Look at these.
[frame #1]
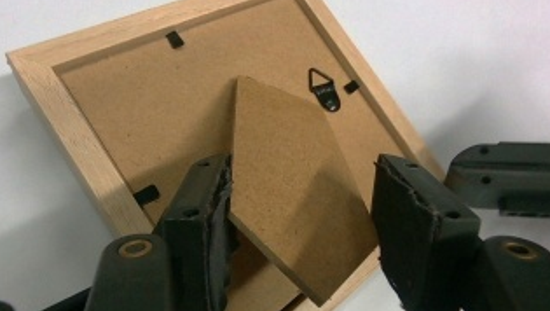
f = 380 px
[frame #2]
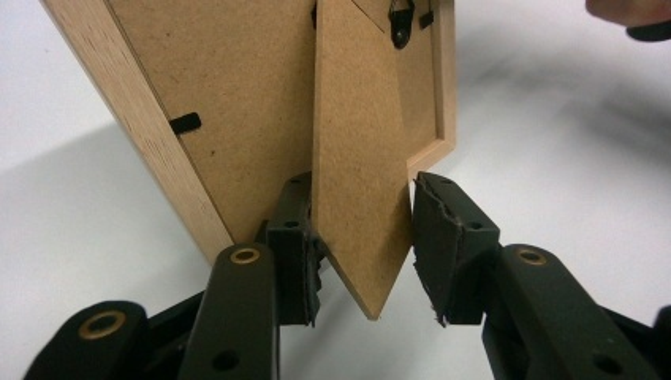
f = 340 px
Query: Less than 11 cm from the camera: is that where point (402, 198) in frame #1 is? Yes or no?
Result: yes
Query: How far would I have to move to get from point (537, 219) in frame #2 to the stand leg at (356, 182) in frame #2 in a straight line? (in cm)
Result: 11.9
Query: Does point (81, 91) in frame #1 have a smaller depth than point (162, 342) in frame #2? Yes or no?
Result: no
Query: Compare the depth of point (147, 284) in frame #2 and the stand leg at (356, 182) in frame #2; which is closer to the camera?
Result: stand leg at (356, 182) in frame #2
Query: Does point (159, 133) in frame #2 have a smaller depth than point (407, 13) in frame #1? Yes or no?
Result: yes
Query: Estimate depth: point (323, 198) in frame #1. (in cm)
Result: 9.2
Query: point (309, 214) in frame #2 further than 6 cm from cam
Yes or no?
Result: yes
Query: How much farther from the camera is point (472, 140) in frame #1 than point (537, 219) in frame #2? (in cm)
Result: 5.8
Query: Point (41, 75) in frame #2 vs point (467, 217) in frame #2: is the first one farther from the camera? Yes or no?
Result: yes
